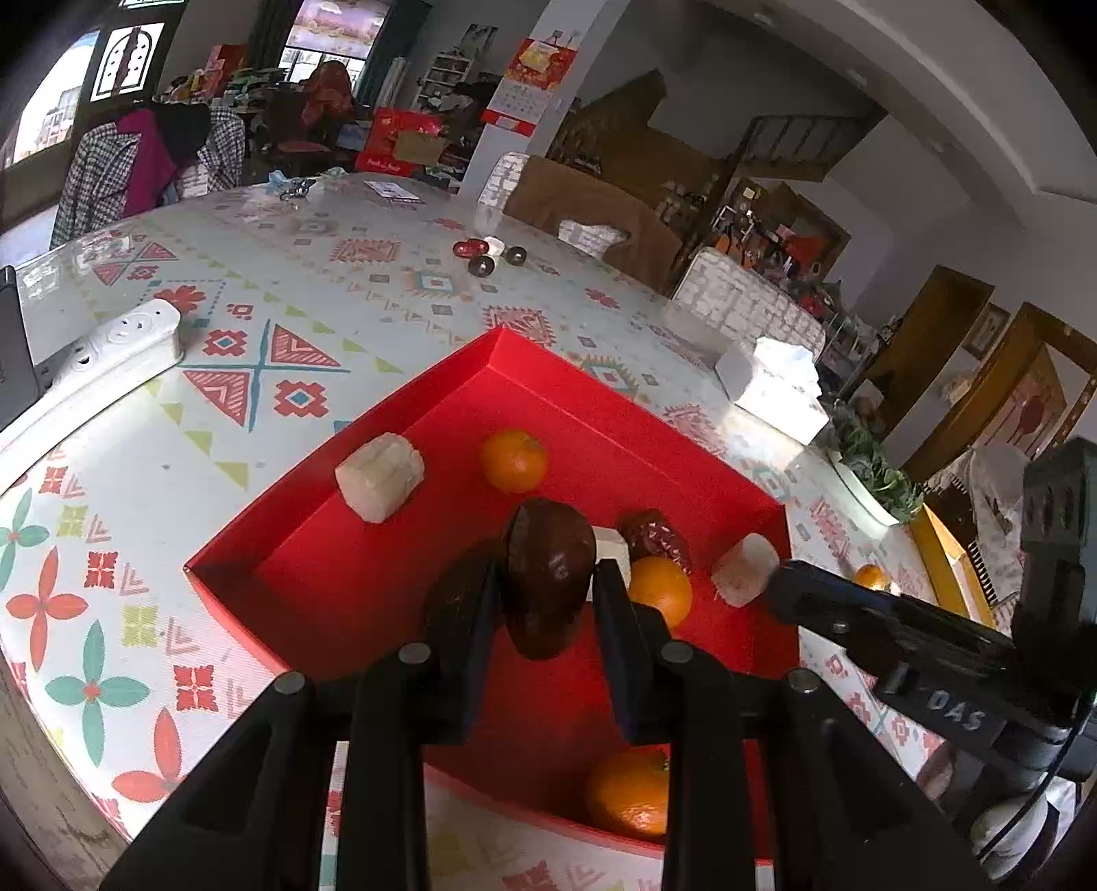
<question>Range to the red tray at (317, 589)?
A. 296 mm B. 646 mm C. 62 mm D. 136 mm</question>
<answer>D</answer>
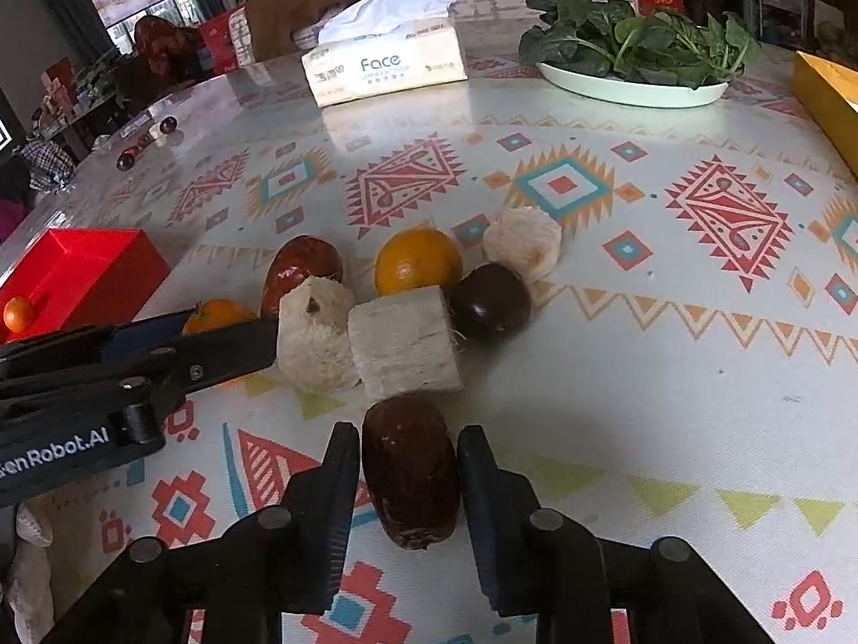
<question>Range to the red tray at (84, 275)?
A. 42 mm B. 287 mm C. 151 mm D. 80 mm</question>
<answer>B</answer>
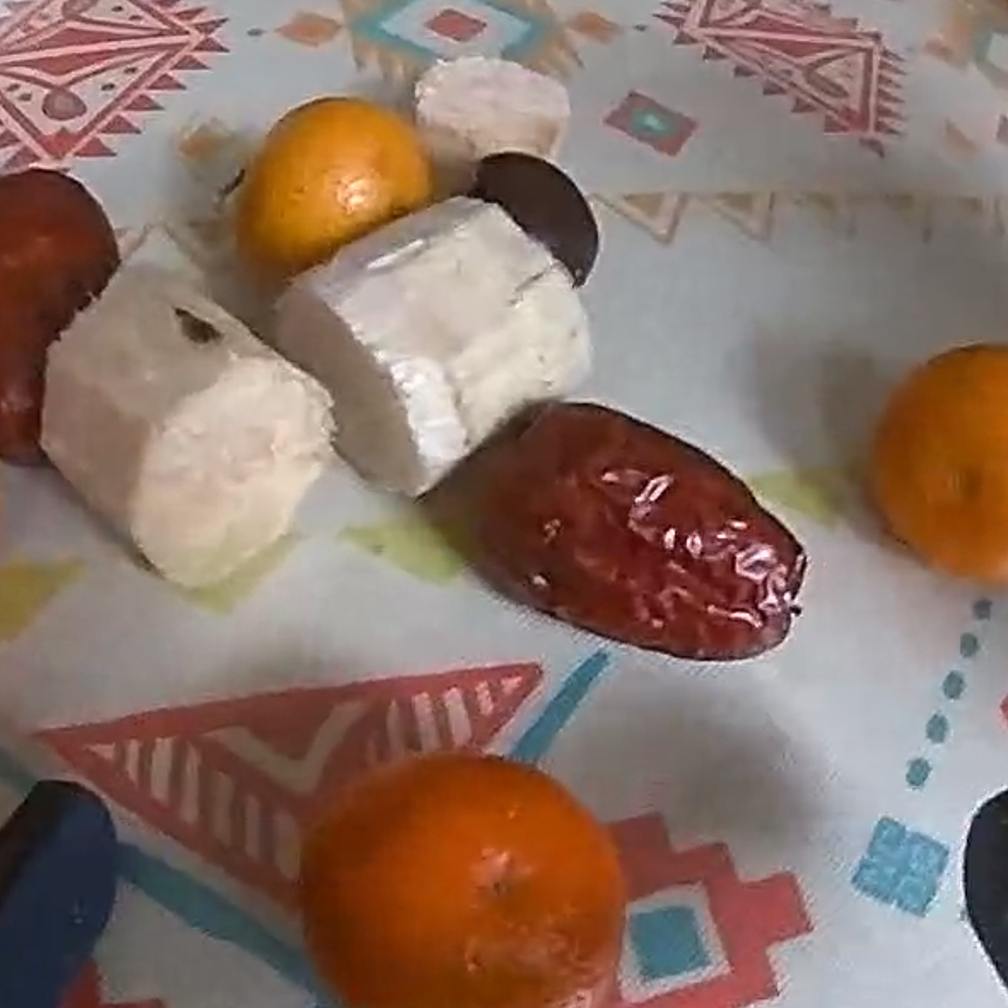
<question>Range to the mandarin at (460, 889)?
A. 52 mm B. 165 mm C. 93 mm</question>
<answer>C</answer>
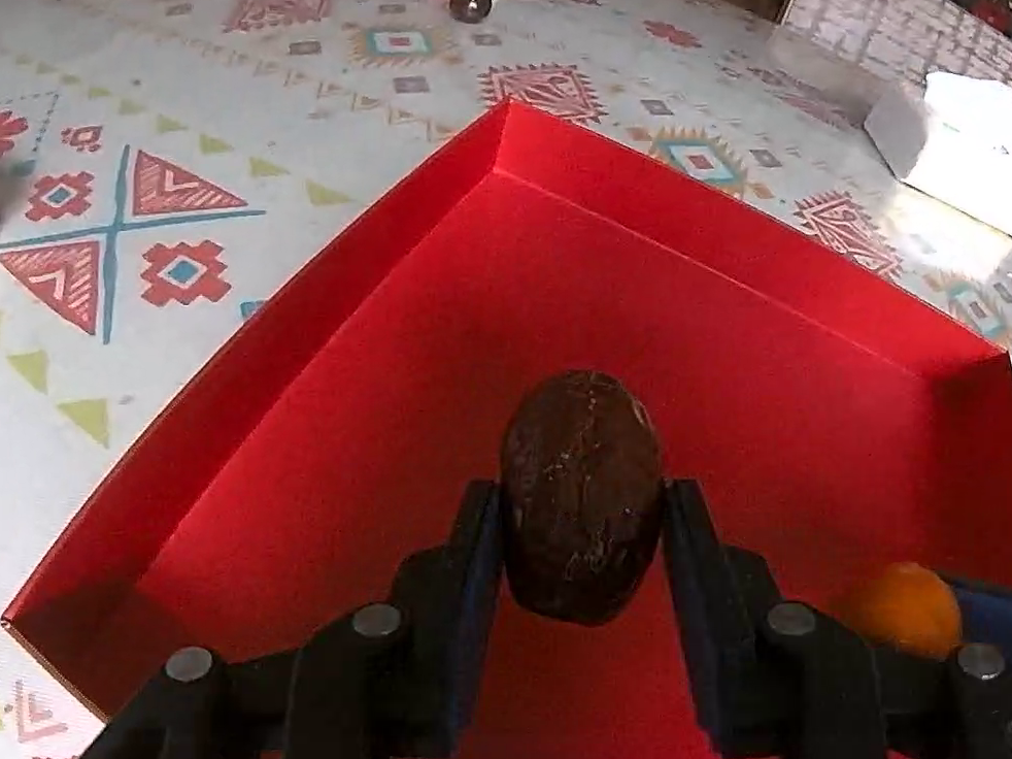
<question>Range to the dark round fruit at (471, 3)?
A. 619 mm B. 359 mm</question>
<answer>B</answer>
